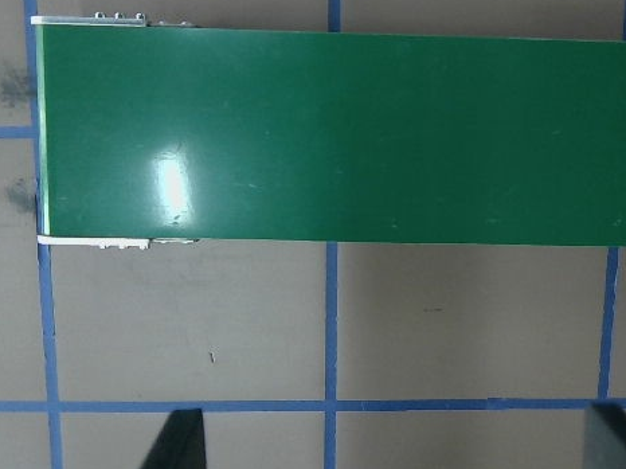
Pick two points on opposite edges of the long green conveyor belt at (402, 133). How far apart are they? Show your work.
Real span: about 14.6 cm
Edges: (401, 240), (403, 36)
Apparent span = sqrt((403 - 401)^2 + (240 - 36)^2) = 204 px
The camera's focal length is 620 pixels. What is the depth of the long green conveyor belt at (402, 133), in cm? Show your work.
Distance from the camera = focal length * real span / apparent span = 620 * 14.6 / 204 = 44.4 cm
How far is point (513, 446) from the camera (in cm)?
55.3
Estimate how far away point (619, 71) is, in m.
0.444
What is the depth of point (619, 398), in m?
0.549
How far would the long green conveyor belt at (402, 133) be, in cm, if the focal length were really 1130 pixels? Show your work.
Distance from the camera = focal length * real span / apparent span = 1130 * 14.6 / 204 = 80.9 cm
